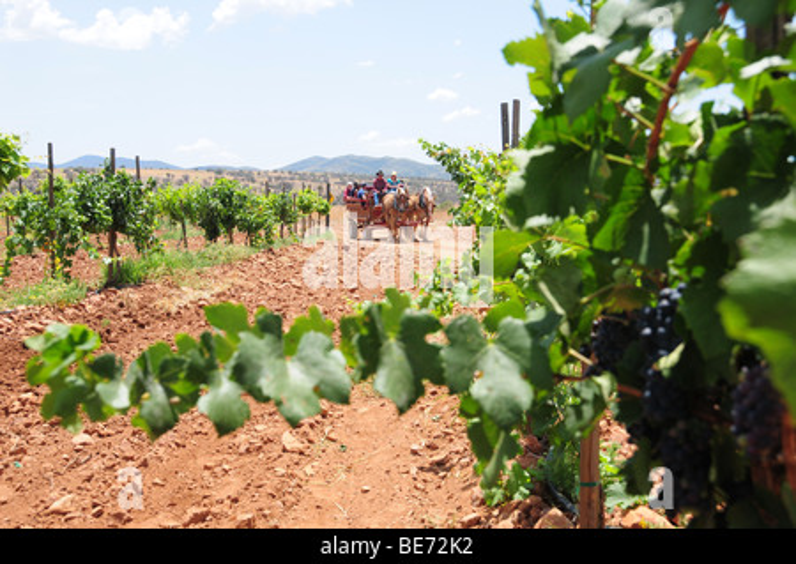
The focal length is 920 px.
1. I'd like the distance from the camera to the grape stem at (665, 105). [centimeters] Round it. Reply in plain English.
It's about 86 cm away.
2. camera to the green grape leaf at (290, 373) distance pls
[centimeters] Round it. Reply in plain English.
Looks like 86 cm.
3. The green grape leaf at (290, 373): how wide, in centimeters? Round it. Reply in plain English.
Close to 11 cm.
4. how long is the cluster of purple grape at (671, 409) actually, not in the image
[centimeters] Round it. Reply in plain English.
It's about 20 cm long.
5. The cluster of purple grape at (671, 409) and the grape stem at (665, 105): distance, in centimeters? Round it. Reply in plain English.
My estimate is 28 cm.
